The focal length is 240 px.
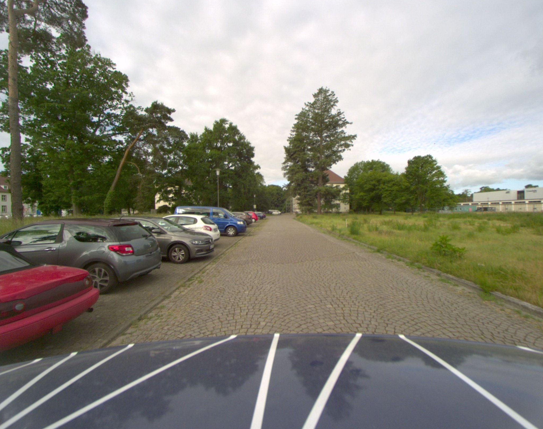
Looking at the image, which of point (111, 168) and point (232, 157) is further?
point (232, 157)

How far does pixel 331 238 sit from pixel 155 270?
11188 mm

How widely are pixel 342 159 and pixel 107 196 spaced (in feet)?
145

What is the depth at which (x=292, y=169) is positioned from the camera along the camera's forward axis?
55020 mm

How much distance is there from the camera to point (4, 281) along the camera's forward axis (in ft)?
11.2

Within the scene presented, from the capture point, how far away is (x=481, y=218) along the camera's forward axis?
1142 inches

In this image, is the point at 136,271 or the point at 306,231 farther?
the point at 306,231

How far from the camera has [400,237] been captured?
12.2 metres

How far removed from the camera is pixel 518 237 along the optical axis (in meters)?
12.9

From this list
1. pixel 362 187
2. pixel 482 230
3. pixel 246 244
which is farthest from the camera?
pixel 362 187

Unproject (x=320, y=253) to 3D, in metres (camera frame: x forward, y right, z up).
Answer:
(9.61, 1.95, -1.53)

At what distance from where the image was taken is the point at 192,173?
5593cm

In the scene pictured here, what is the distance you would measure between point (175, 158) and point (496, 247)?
53509mm

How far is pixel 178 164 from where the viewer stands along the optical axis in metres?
56.0

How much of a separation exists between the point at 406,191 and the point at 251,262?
4688 centimetres

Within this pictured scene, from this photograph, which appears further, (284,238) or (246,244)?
(284,238)

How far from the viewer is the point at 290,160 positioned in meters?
57.0

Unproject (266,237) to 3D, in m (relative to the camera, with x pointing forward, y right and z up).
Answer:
(15.51, -0.31, -1.44)

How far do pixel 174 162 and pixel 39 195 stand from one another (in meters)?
31.1

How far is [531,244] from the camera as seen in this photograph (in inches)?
377

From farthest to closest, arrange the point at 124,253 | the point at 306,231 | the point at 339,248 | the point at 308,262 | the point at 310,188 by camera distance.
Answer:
the point at 310,188 > the point at 306,231 > the point at 339,248 > the point at 308,262 > the point at 124,253

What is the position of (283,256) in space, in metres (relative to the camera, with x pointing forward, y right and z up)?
(8.98, 0.47, -1.56)

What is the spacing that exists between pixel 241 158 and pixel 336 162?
2714 centimetres
